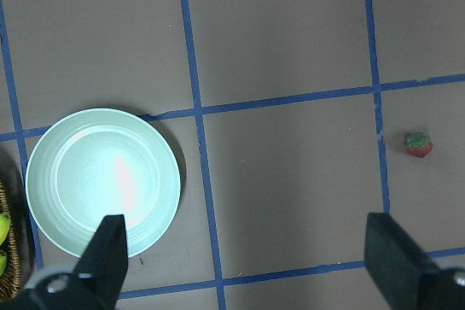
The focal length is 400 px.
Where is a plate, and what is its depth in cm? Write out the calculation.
Pixel: (101, 163)
Endpoints: (26, 182), (179, 182)
Apparent span = 179 - 26 = 153 px
Actual span ~ 19.3 cm
Depth = focal length * actual span / apparent span = 400 * 19.3 / 153 = 50.5 cm
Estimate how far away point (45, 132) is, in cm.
49.7
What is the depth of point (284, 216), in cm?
53.9
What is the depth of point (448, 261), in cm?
54.6
